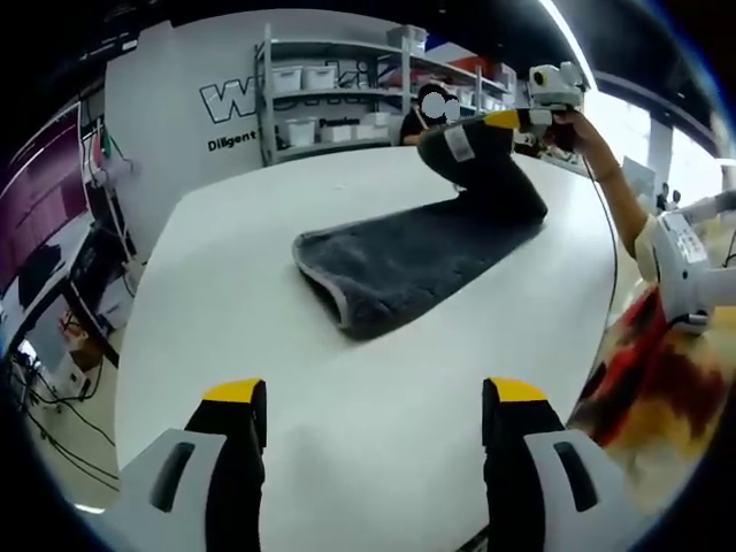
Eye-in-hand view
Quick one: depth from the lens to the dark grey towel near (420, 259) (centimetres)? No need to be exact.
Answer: About 26 cm from the camera.
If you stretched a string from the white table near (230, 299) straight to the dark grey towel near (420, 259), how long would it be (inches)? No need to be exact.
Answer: 9 in or so.
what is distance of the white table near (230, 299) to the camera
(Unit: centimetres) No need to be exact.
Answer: Approximately 24 cm.
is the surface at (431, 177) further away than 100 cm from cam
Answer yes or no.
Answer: No
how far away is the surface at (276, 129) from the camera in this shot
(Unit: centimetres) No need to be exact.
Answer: Looks like 217 cm.
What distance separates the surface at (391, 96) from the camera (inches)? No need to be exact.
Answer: That's 99 in.
